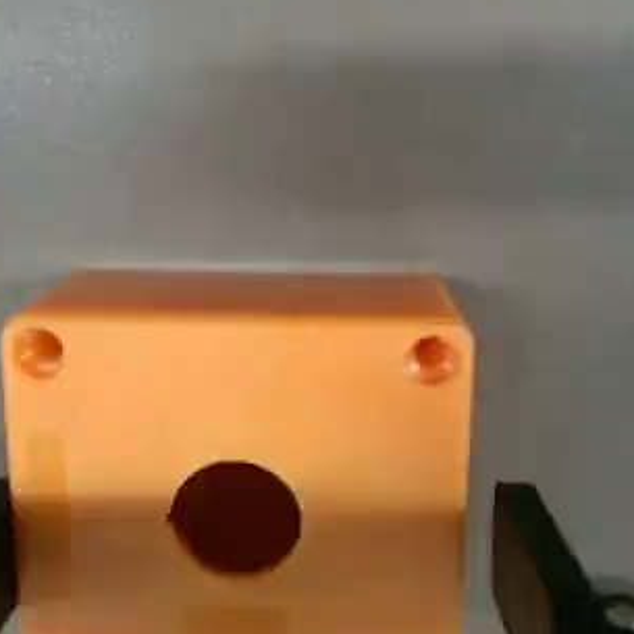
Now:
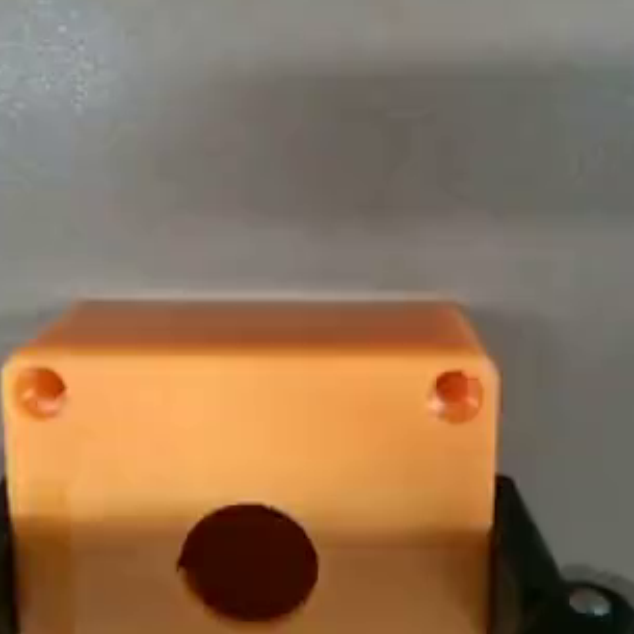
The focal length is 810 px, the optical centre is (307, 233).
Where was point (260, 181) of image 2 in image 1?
[257, 161]
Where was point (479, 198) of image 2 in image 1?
[464, 180]
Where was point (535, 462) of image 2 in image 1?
[514, 431]
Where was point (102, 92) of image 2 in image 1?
[109, 75]
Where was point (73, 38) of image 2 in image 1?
[82, 23]
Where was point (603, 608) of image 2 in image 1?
on the gripper
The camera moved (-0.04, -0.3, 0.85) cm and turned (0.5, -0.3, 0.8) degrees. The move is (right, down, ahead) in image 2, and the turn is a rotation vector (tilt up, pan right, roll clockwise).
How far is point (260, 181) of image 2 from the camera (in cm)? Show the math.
Same point in image 1: (257, 161)
Lens distortion: small
With the camera's turn undone = (257, 161) rotated by (-0.5, 0.3, -0.8) degrees = (260, 169)
Disparity in y = 169 - 181 = -12 px
Pixels from centre = 169 - 233 = -64 px
Depth = (focal length · move down - pixels from centre · move ahead) / disparity = (810 · (-0.3) - (-64) · 0.85) / (-12) = (-243 - (-54.4)) / (-12) = -188.6 / (-12) = 15.7 cm
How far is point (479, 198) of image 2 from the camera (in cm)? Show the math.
Same point in image 1: (464, 180)
Lens distortion: small
With the camera's turn undone = (464, 180) rotated by (-0.5, 0.3, -0.8) degrees = (468, 185)
Disparity in y = 185 - 198 = -13 px
Pixels from centre = 185 - 233 = -48 px
Depth = (focal length · move down - pixels from centre · move ahead) / disparity = (810 · (-0.3) - (-48) · 0.85) / (-13) = (-243 - (-40.8)) / (-13) = -202.2 / (-13) = 15.6 cm
